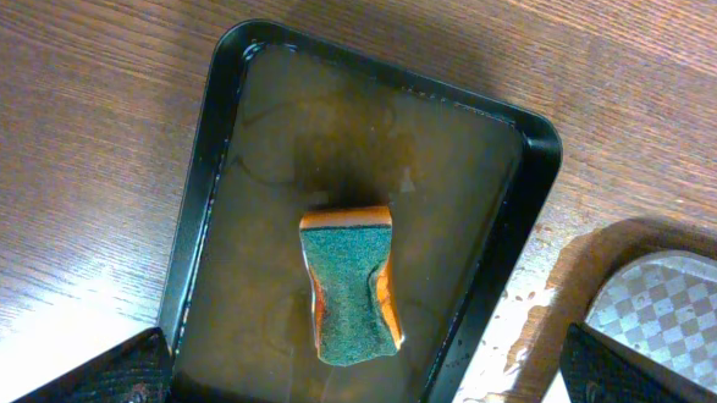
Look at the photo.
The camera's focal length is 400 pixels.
Question: depth of point (293, 282)
Answer: approximately 267 mm

Question: What's the z-distance of the sponge from the camera?
Answer: approximately 236 mm

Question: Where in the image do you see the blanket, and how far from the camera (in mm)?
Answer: not visible

Question: Find the distance between point (682, 222) and the camera.
Answer: approximately 262 mm

Question: Is a black tray in the frame? Yes or no?
Answer: yes

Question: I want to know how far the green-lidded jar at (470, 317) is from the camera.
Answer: no green-lidded jar visible

